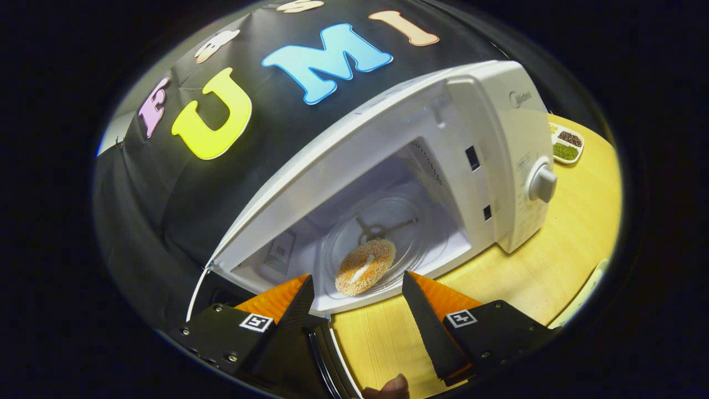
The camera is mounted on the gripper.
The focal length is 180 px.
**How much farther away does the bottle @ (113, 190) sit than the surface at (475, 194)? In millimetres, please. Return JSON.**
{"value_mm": null}

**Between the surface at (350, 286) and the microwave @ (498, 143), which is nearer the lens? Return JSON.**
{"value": "microwave @ (498, 143)"}

